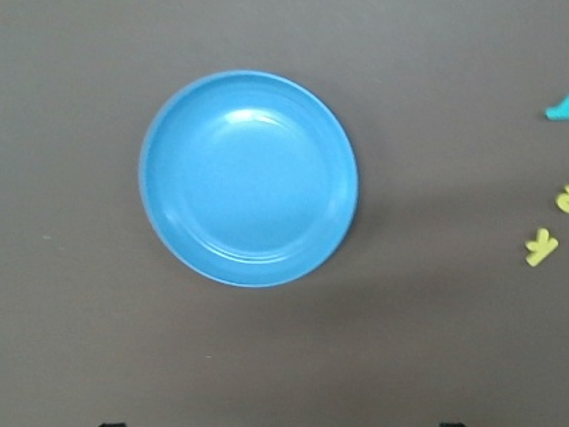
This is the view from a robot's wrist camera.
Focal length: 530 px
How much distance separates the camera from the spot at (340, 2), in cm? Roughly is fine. 47 centimetres
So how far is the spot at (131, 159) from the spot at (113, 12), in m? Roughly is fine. 0.13 metres
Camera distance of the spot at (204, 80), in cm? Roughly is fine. 46 centimetres
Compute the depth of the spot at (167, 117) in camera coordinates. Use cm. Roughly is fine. 48 centimetres
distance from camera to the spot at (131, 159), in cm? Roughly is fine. 51 centimetres
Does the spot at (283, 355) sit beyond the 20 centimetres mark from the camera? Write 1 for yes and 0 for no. 1
